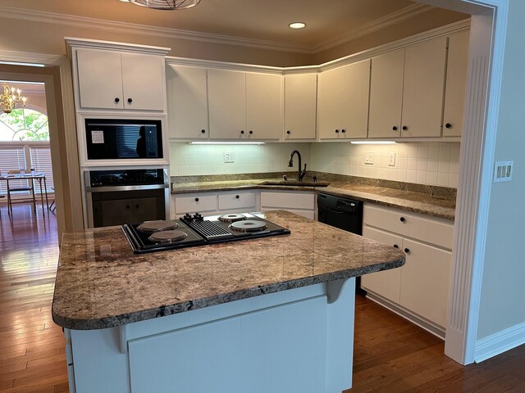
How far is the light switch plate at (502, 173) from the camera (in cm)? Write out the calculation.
Edges: (503, 161), (503, 182)
Physical span ~ 12.3 cm
Span in the image = 182 - 161 = 21 px
Focal length ~ 350 px
Depth = focal length * physical span / span in the image = 350 * 12.3 / 21 = 205.0 cm
